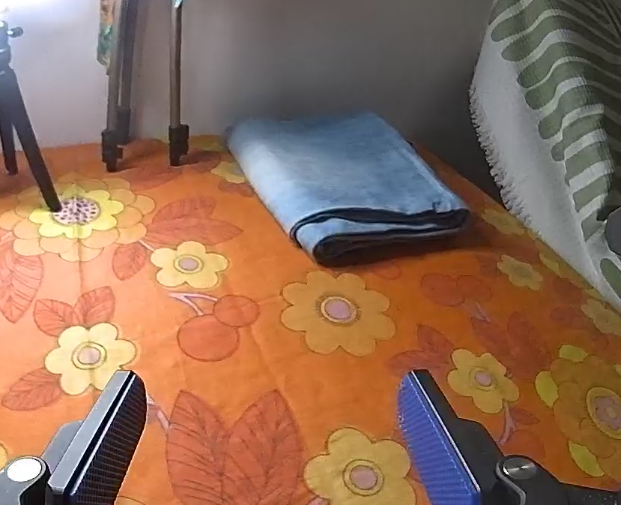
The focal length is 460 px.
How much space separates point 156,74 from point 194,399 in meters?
0.41

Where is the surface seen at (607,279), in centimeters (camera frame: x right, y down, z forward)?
(39.9, 3.5, 52.6)

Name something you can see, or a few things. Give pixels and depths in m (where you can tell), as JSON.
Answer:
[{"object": "pants", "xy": [345, 182], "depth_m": 0.494}, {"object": "green-and-white striped cushion", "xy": [589, 96], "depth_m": 0.540}, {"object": "small black tripod", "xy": [7, 130]}, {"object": "orange tablecloth", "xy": [207, 299], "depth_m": 0.345}, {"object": "taller folded metal tripod", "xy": [126, 8], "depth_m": 0.409}]

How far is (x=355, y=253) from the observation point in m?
0.44

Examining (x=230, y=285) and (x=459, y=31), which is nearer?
(x=230, y=285)

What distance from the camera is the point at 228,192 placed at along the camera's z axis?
48.9 cm

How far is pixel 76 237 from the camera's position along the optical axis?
374 mm

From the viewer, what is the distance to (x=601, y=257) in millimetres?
536

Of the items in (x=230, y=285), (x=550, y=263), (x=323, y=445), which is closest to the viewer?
(x=323, y=445)

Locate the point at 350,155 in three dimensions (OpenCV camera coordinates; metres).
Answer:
(0.048, -0.115, 0.541)

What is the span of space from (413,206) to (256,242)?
0.17 metres

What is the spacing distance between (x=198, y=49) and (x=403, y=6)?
0.31m

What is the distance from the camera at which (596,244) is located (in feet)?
1.76

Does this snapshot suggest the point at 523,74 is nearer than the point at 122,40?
No

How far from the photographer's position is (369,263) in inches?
16.82

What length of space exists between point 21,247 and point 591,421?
0.51m

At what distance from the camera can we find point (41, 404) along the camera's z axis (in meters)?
0.24

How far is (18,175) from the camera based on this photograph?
444mm
